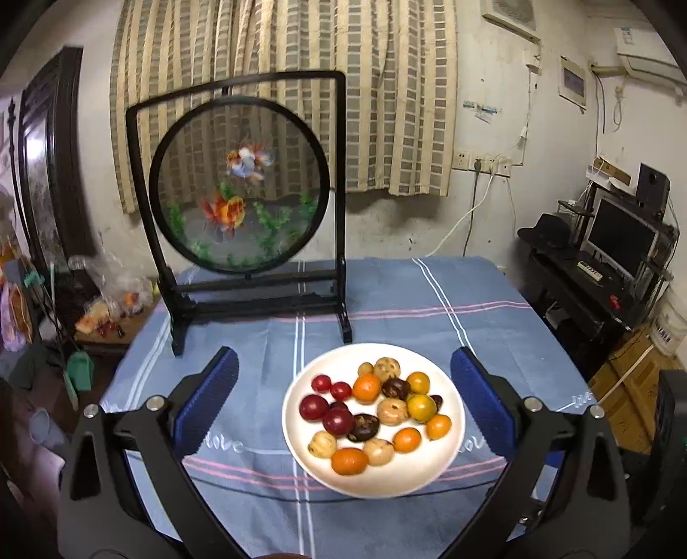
Relative to the camera, the white plate near 301,447 sits at a depth of 285mm.
Of the tabletop near 494,301 and the spot at pixel 383,200, the camera is farther from the spot at pixel 383,200.
From where the picture was taken, the spot at pixel 354,103 is about 782mm away.
